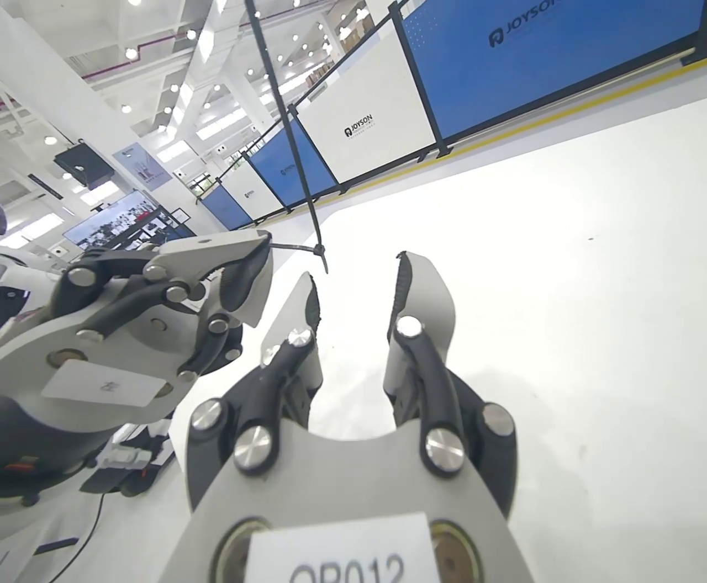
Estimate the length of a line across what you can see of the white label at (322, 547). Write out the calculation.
True span ≈ 3.2 cm
Endpoints: (249, 547), (432, 547)
Span in pixels = 432 - 249 = 183 px
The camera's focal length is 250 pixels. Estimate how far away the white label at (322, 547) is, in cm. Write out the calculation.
Depth = focal length * true span / span in pixels = 250 * 3.2 / 183 = 4.4 cm
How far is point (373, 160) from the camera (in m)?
2.707
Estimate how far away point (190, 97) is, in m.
4.852
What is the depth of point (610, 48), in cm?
141.5
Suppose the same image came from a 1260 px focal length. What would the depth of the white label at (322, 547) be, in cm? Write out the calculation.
Depth = focal length * true span / span in pixels = 1260 * 3.2 / 183 = 22.0 cm
